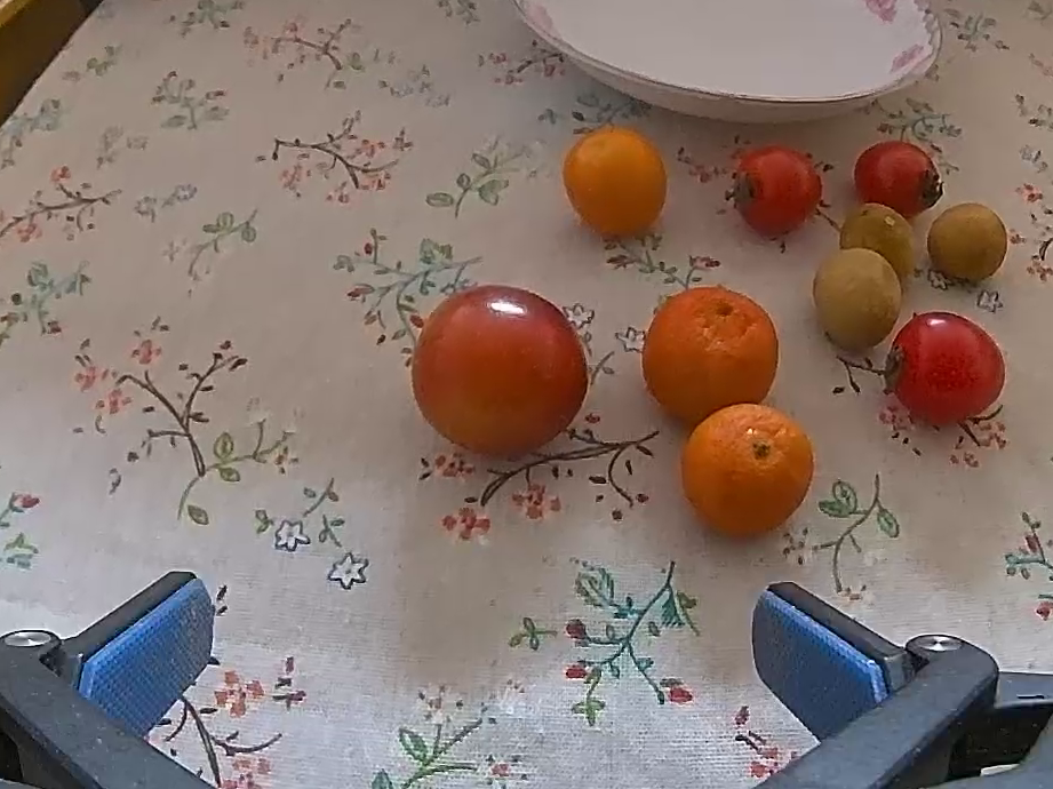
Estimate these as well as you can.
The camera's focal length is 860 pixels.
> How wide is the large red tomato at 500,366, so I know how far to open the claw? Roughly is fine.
42 mm
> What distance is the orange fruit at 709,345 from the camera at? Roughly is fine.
206 mm
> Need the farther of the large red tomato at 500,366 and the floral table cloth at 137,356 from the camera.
the floral table cloth
